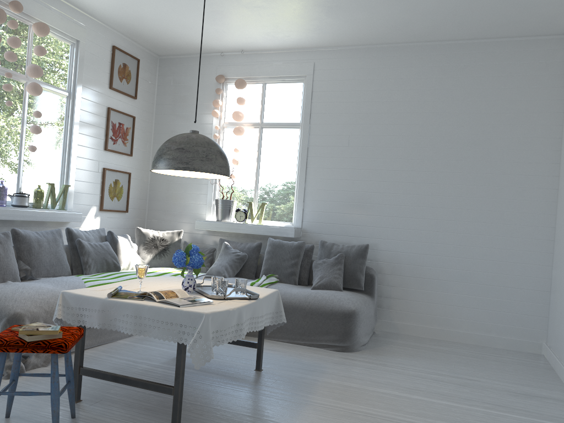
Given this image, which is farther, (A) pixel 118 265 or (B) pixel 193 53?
(B) pixel 193 53

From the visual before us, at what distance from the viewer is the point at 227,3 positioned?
5.46 metres

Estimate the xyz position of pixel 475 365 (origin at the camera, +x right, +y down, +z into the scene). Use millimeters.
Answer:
(1925, 1452, 4870)

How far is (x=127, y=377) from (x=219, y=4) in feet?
13.8

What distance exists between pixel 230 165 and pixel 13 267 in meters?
3.36

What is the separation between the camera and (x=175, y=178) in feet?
24.2

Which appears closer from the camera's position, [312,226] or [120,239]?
[120,239]

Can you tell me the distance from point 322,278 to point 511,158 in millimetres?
2668

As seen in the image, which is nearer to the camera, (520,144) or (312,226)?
(520,144)

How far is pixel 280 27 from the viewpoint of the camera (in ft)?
19.8

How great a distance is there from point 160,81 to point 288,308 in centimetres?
428

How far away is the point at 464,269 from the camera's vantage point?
594cm

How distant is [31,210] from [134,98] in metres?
2.46

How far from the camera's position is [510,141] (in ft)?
19.0

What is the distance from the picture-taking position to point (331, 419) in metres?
3.26

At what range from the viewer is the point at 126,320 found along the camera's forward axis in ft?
9.92

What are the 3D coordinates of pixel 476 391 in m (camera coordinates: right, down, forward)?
(1.62, 1.43, 4.08)

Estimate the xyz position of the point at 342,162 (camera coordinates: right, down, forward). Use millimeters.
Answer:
(809, -773, 6490)

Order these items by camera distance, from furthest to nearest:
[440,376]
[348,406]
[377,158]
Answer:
1. [377,158]
2. [440,376]
3. [348,406]

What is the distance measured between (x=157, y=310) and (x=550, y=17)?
199 inches

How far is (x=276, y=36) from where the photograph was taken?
20.8 ft

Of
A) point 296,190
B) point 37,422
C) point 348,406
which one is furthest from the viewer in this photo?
point 296,190

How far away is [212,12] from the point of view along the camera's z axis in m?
5.74
